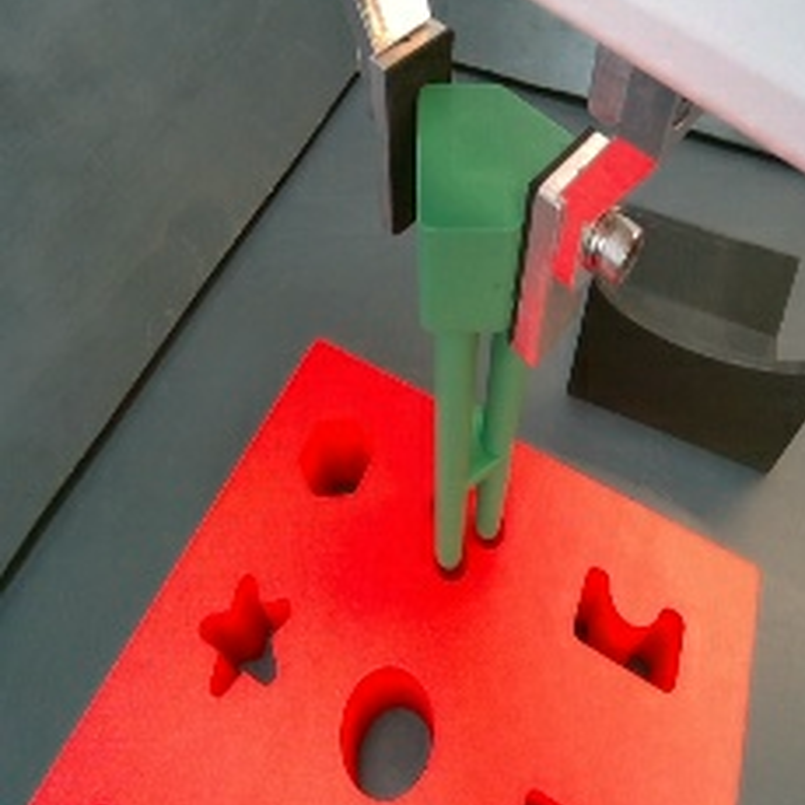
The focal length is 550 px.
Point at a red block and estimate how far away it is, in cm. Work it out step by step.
Position in the image: (596, 659)
Edges: (169, 579), (757, 579)
Apparent size = 757 − 169 = 588 px
True size ≈ 25.1 cm
Depth = focal length × true size / apparent size = 550 × 25.1 / 588 = 23.5 cm
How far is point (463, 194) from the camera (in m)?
0.124
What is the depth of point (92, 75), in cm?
33.9
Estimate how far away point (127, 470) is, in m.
0.317
